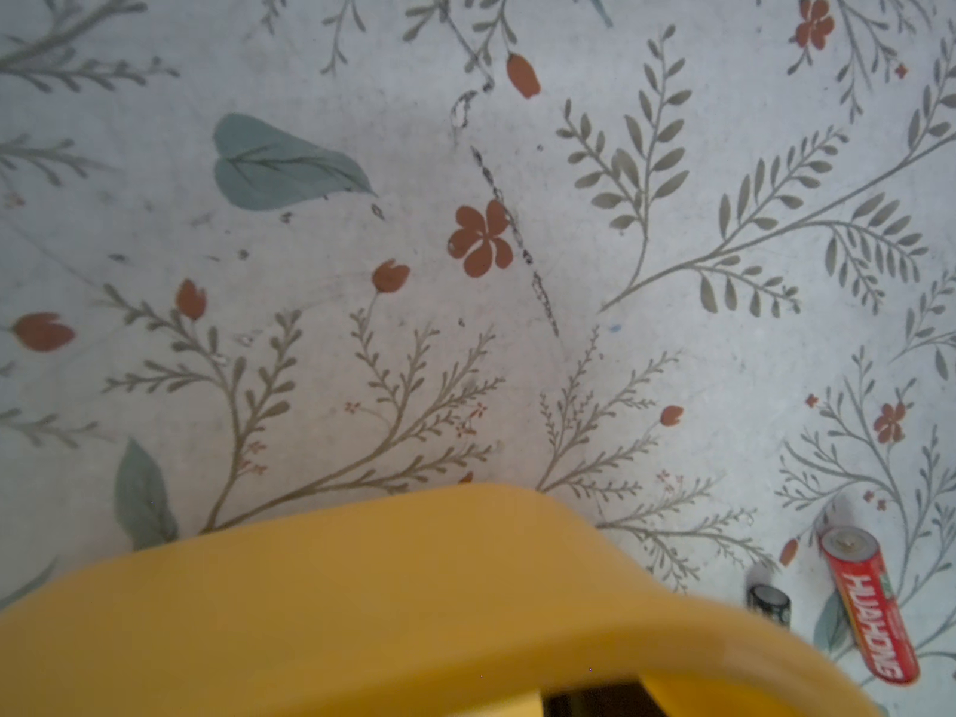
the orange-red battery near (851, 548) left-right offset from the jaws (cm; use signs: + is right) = 11.1
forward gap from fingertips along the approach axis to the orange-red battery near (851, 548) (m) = 0.022
